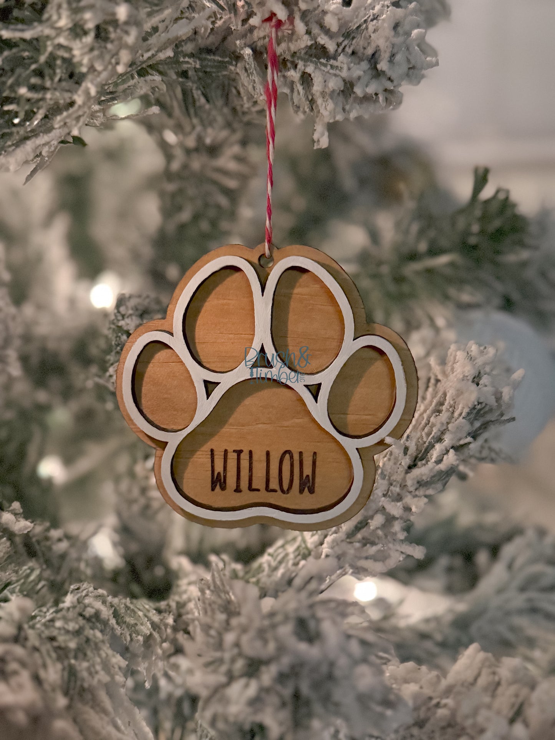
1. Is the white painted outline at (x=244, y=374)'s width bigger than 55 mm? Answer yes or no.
Yes
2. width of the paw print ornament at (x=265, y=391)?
Around 93 mm
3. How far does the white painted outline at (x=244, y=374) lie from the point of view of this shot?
Around 209 mm
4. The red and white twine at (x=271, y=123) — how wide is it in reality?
Around 2 mm
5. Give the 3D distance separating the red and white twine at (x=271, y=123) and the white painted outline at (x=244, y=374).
Around 76 mm
